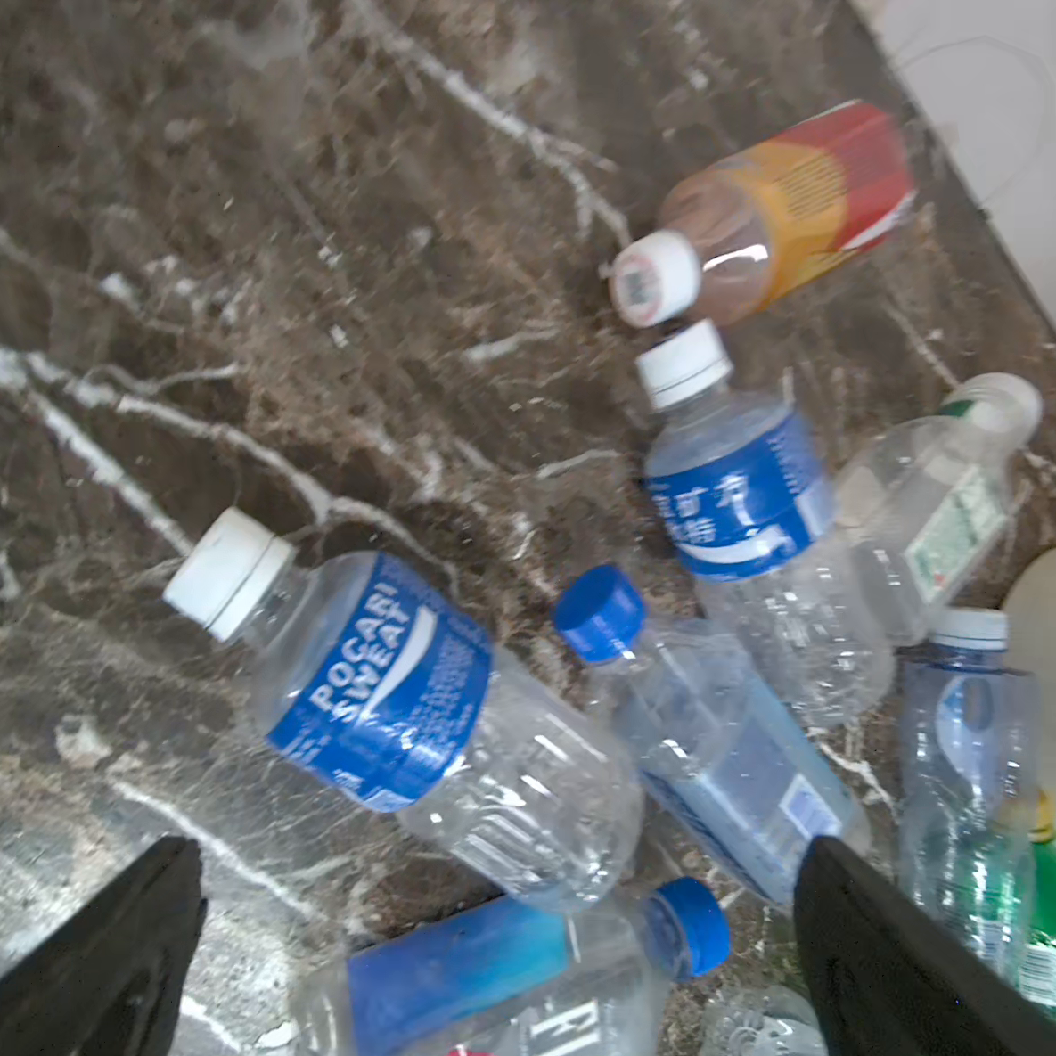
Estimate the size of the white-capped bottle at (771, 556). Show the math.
Actual size ≈ 16.0 cm
Edge pixels: (672, 338), (847, 722)
Size in the image = sqrt((847 - 672)^2 + (722 - 338)^2) = 422 px
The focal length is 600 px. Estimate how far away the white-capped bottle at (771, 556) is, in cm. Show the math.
Distance = focal length * actual size / size in the image = 600 * 16.0 / 422 = 22.7 cm
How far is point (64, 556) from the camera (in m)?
0.186
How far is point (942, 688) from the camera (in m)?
0.307
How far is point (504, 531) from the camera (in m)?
0.244
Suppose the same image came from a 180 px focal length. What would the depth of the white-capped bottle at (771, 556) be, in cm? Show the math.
Distance = focal length * actual size / size in the image = 180 * 16.0 / 422 = 6.8 cm
